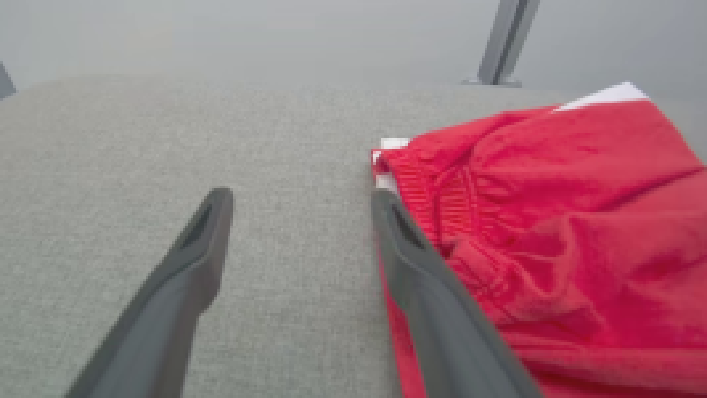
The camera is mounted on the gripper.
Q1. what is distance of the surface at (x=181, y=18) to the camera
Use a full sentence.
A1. Seen from the camera, the surface at (x=181, y=18) lies at a depth of 58.5 cm.

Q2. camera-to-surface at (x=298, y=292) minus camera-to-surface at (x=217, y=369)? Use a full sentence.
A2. The front-to-back separation from the surface at (x=217, y=369) back to the surface at (x=298, y=292) is 2.6 cm.

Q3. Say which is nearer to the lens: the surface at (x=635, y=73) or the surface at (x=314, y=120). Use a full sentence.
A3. Looking at the surface at (x=635, y=73) and the surface at (x=314, y=120), what sits nearer the lens is the surface at (x=314, y=120).

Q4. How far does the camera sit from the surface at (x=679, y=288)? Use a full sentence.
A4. From the lens, the surface at (x=679, y=288) is about 13.7 cm away.

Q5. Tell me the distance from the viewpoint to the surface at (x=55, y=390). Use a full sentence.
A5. Judging by eye, the surface at (x=55, y=390) is 13.4 cm from the camera.

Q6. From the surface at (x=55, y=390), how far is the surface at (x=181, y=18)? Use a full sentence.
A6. The surface at (x=181, y=18) lies at a distance from the surface at (x=55, y=390) of about 62.3 cm.

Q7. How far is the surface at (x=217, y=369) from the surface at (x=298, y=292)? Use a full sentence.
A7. The direct distance between the surface at (x=217, y=369) and the surface at (x=298, y=292) works out to 4.6 cm.

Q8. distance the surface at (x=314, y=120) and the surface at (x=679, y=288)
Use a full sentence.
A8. Going straight from the surface at (x=314, y=120) to the surface at (x=679, y=288) covers 22.7 cm.

